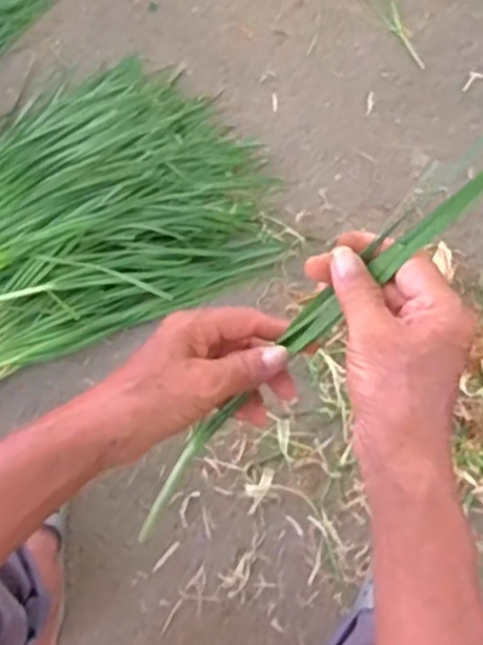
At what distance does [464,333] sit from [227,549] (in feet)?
1.952

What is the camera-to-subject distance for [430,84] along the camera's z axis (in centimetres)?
108.9

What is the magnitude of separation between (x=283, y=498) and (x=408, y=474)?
1.850ft

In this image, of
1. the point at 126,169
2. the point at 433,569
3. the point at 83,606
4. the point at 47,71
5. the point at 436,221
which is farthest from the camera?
the point at 47,71

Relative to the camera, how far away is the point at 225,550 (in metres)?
0.906

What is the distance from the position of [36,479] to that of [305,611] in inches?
22.40

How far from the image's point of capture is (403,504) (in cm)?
37.6

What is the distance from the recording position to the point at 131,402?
419mm

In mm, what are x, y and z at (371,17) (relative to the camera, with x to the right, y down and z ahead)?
(204, -477, 1133)

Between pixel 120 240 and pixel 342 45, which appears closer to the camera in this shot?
pixel 120 240

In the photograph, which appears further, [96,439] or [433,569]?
[96,439]

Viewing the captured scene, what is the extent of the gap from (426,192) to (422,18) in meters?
0.296

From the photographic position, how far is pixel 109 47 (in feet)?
3.667

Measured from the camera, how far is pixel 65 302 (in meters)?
0.964

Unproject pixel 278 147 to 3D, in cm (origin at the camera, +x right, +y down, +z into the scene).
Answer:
(5.4, -25.7, 107.2)

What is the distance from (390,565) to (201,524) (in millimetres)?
561

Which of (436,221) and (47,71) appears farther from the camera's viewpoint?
(47,71)

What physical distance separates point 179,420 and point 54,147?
0.667 m

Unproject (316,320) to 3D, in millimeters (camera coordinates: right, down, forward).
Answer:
(47, -1, 459)

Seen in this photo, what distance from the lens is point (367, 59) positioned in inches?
43.71

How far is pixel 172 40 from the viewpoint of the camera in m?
1.127

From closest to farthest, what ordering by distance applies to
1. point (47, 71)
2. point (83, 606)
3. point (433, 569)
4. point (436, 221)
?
point (433, 569)
point (436, 221)
point (83, 606)
point (47, 71)

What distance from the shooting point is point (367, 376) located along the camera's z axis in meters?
0.386
